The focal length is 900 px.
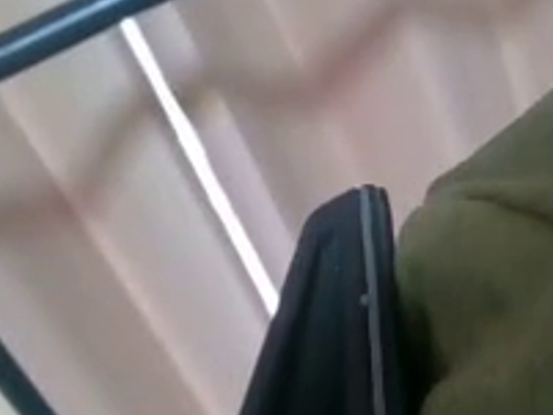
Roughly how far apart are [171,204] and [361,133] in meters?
0.176

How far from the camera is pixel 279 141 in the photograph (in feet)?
2.465

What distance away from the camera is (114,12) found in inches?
19.46

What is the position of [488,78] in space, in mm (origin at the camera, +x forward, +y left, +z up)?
(763, -181, 111)

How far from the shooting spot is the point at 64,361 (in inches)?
31.73

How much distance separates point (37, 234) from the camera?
2.517 feet

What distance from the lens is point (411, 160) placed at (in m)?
0.786

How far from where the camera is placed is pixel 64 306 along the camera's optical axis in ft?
2.616

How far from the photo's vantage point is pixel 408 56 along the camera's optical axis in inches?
28.47

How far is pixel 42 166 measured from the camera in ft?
2.487

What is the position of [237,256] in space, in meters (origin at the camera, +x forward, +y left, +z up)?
(0.764, 0.031, -0.041)

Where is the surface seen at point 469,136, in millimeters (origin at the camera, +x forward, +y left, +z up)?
(770, -166, 62)

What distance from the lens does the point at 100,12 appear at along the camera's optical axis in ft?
1.617
